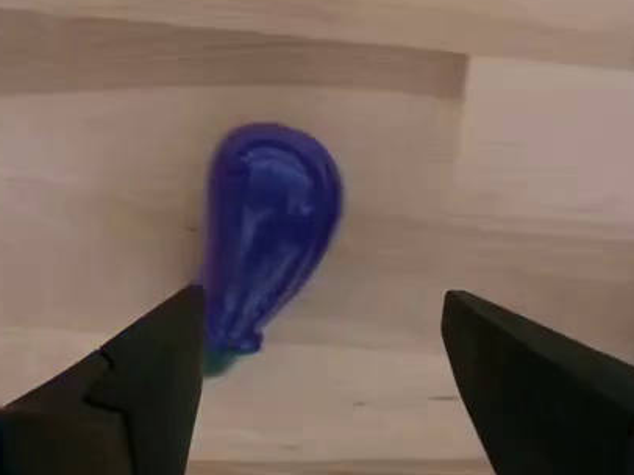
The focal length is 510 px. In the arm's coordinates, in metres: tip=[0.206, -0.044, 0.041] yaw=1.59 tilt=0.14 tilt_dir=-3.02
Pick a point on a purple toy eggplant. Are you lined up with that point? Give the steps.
Purple toy eggplant: pixel (272, 213)
Spot straight below the gripper: (317, 279)
Offset right in the picture: about -0.012 m
Offset up in the picture: about 0.018 m
Picture right, in the arm's axes = (cos(yaw), sin(yaw)) = (cos(1.59), sin(1.59)) = (-0.019, 1.000)
Picture up, in the arm's axes = (-sin(yaw), cos(yaw)) = (-1.000, -0.019)
Move = offset right * picture right + offset up * picture up = -0.012 * (-0.019, 1.000) + 0.018 * (-1.000, -0.019) = (-0.018, -0.012) m
Target = tip + move = (0.206, -0.044) + (-0.018, -0.012) = (0.188, -0.056) m
Length of the move = sqrt((-0.018)^2 + (-0.012)^2) = 0.022 m
Lined up (within 0.02 m)? 0.022 >= 0.02, so no
